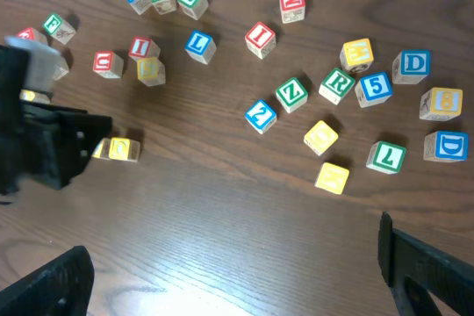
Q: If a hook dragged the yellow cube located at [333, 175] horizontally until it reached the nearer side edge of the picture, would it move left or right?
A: right
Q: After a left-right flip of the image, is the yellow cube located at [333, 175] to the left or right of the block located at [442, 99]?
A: right
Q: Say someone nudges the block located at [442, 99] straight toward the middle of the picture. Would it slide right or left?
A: left
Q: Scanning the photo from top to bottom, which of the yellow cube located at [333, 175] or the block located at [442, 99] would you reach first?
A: the block
